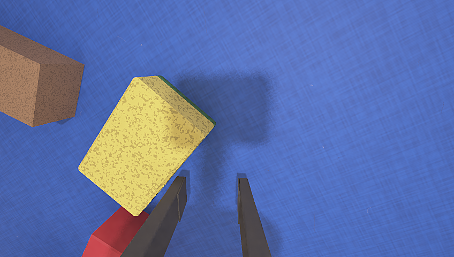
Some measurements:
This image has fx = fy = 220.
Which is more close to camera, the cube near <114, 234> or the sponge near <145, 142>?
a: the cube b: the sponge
b
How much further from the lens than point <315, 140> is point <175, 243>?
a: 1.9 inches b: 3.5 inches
a
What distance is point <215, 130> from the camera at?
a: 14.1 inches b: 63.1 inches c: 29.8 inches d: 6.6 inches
d
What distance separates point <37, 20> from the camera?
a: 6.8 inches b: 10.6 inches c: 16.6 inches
a
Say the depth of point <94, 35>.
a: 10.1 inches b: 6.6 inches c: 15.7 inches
b
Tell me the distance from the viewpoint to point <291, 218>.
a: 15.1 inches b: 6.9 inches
b
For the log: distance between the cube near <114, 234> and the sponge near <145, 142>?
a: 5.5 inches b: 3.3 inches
b
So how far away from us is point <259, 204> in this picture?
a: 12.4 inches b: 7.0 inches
b
